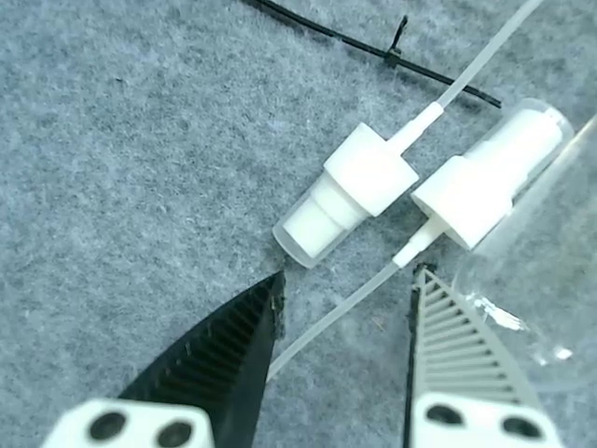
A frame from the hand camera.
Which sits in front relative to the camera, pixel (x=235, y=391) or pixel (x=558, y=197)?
pixel (x=235, y=391)
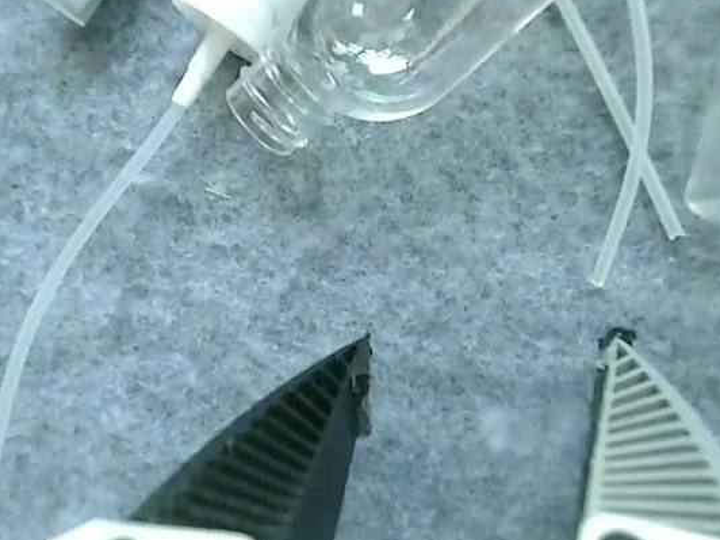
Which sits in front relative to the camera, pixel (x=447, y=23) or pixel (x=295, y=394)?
pixel (x=295, y=394)
